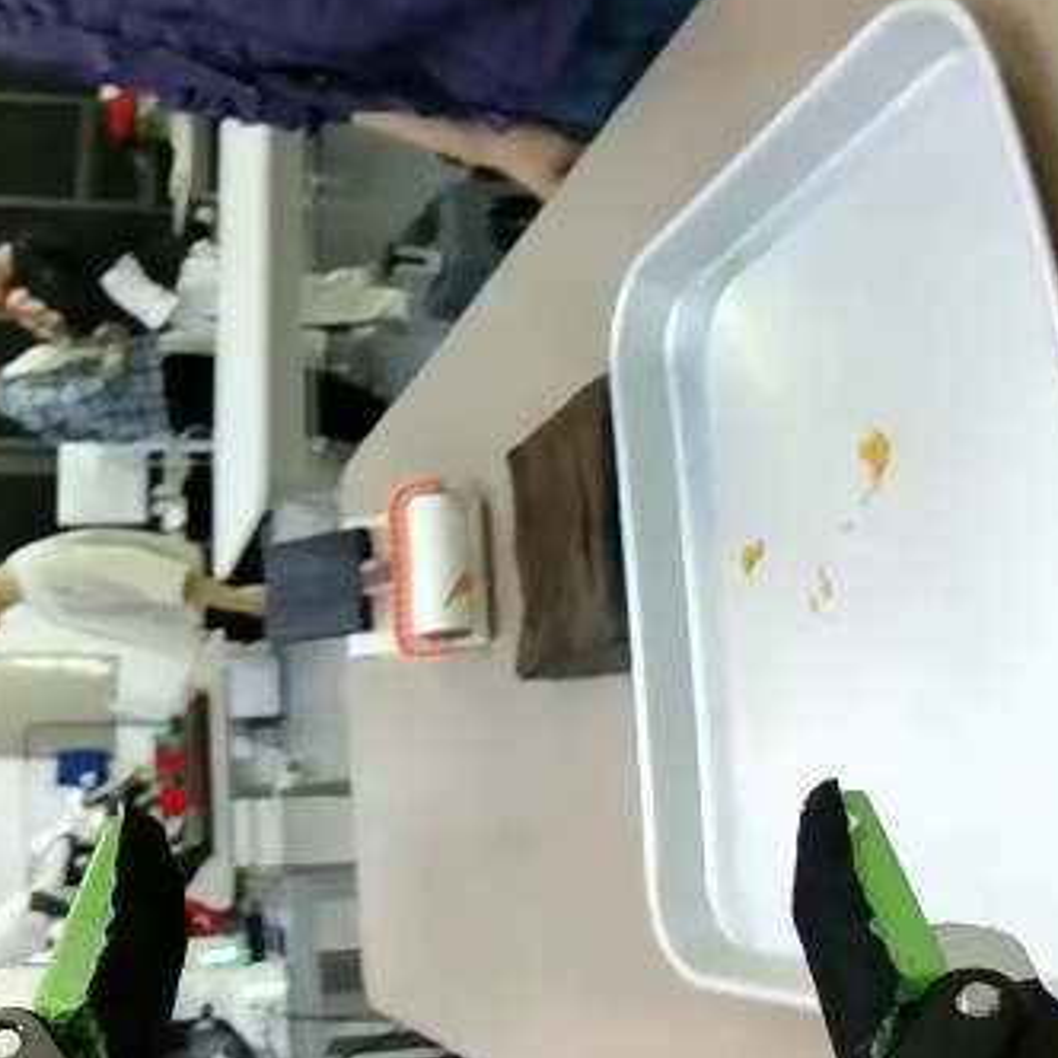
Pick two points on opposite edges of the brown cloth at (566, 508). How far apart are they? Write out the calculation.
Physical span ≈ 16.6 cm
Opposite edges: (562, 407), (574, 678)
Span in the image = √((574 − 562)² + (678 − 407)²) = 271 px
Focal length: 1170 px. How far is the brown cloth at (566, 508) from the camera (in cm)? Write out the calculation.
Distance from the camera = focal length × physical span ÷ span in the image = 1170 × 16.6 ÷ 271 = 71.7 cm
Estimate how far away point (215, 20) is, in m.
0.728
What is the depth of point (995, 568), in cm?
37.1
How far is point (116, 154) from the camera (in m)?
6.748
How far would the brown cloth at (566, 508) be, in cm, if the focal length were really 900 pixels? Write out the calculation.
Distance from the camera = focal length × physical span ÷ span in the image = 900 × 16.6 ÷ 271 = 55.1 cm
